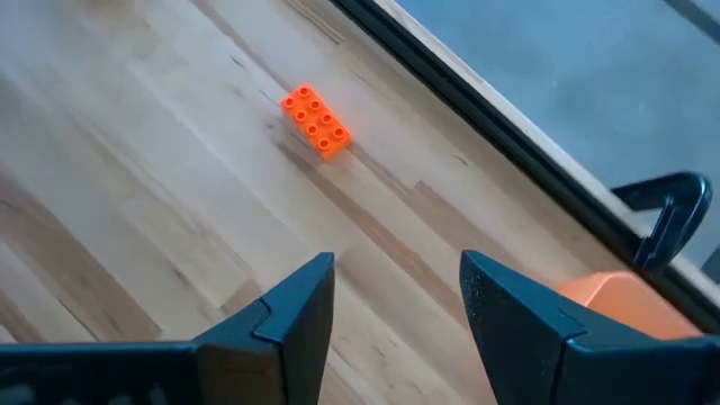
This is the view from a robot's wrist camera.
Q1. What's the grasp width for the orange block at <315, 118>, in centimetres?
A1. 3.4 cm

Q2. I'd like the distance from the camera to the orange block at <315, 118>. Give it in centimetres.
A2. 31.7 cm

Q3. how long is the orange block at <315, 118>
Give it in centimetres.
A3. 6.7 cm

